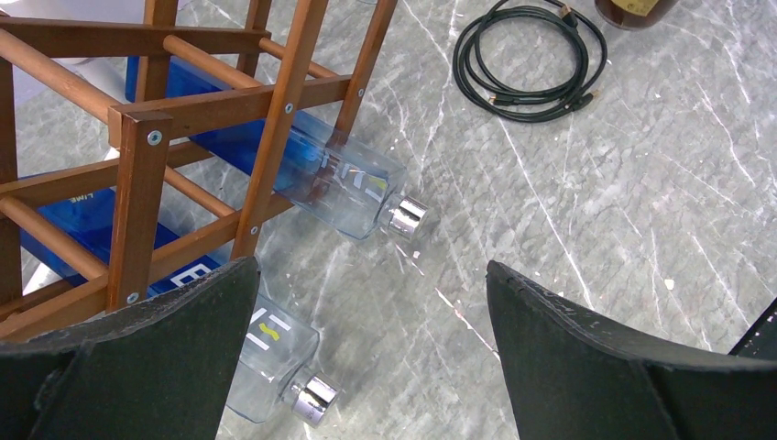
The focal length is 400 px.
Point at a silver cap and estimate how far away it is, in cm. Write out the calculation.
Pixel: (316, 396)
Edges: (302, 389), (327, 407)
Span in pixels = √((327 − 302)² + (407 − 389)²) = 31 px
Physical span ≈ 2.2 cm
Depth = focal length × physical span ÷ span in pixels = 400 × 2.2 ÷ 31 = 28.4 cm
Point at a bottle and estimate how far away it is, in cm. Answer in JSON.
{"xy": [276, 382], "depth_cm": 26.8}
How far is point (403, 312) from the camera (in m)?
0.376
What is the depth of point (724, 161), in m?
0.417
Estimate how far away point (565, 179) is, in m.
0.415
